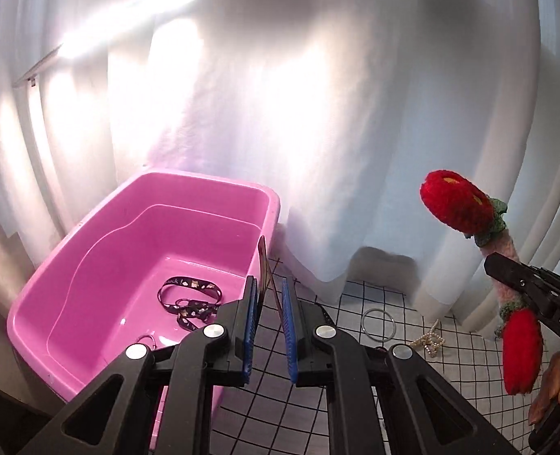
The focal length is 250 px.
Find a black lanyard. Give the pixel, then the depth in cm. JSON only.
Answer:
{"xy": [190, 302], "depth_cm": 39.5}

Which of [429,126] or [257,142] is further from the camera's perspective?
[257,142]

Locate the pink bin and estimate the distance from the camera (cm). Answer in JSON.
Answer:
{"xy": [139, 233], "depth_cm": 38.8}

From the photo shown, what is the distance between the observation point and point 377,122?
25.0cm

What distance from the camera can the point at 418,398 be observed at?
4.6 centimetres

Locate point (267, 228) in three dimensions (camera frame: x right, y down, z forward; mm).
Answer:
(-15, 1, 302)

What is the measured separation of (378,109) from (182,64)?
26.5cm

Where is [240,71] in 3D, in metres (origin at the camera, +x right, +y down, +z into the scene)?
(-0.056, -0.226, 0.311)

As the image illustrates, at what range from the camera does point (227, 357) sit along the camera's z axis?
0.230 ft

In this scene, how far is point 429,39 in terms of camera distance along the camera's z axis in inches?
8.78

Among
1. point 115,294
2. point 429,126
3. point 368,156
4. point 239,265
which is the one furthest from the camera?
point 239,265

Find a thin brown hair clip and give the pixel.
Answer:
[266, 268]

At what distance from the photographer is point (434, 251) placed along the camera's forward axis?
38.2 centimetres

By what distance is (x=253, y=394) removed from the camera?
1.004 feet

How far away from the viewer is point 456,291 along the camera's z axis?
0.356m

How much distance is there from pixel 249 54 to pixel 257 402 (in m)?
0.502

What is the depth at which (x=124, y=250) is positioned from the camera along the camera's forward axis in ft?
1.151

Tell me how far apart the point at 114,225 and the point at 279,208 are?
0.829 feet

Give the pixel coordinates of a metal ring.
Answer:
(146, 341)

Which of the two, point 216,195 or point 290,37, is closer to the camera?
point 290,37

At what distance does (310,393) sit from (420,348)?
233 mm

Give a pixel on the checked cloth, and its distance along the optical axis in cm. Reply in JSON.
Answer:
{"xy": [297, 418], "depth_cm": 28.4}

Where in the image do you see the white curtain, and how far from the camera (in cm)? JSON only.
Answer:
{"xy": [351, 111], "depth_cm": 24.9}
